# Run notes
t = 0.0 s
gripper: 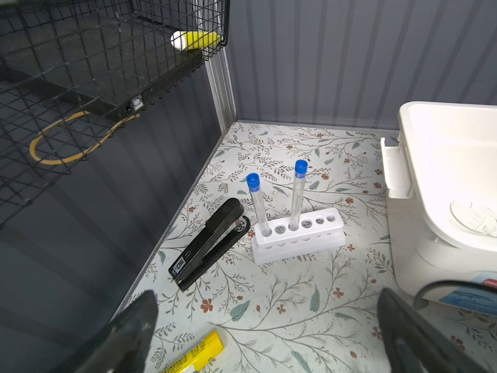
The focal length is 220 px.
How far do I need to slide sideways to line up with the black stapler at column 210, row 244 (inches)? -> 3.4 inches to the left
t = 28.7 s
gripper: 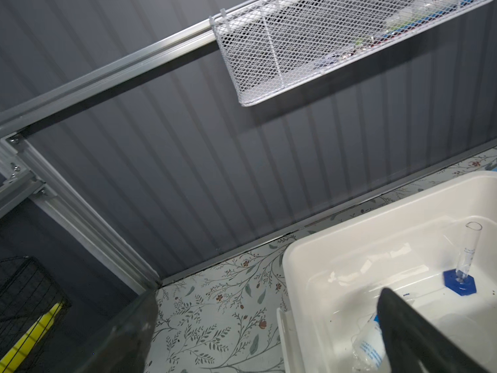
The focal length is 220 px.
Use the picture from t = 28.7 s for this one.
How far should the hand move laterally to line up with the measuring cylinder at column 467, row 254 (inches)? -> 11.7 inches to the right
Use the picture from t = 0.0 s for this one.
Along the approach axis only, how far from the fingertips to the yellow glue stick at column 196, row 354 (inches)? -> 3.5 inches
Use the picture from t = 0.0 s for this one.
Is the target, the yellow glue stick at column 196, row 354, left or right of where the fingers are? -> Left
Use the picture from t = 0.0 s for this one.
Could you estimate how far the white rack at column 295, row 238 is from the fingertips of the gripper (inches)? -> 10.1 inches
